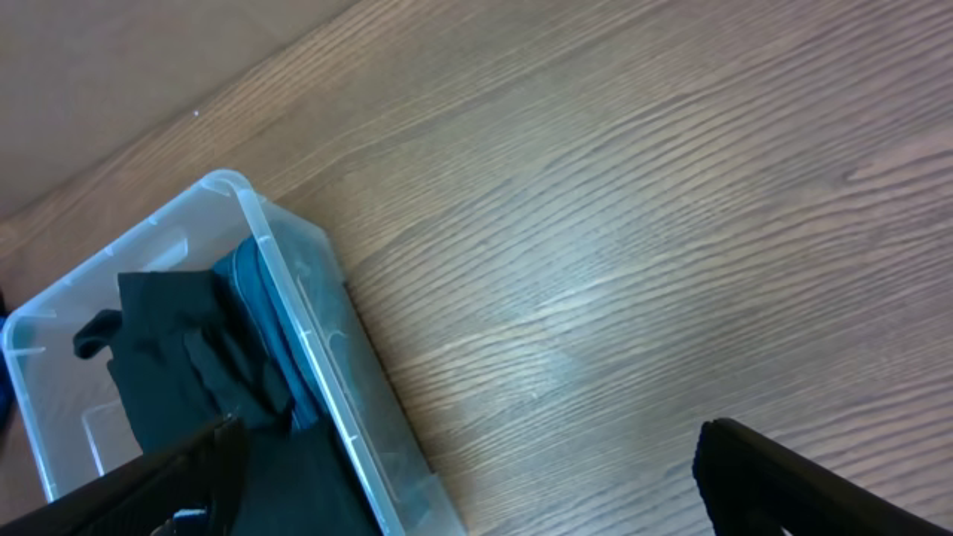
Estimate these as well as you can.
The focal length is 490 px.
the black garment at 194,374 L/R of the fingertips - Left.
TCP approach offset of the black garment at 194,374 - 25.0cm.
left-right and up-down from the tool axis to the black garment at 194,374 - 23.1cm to the left, then 17.5cm down.
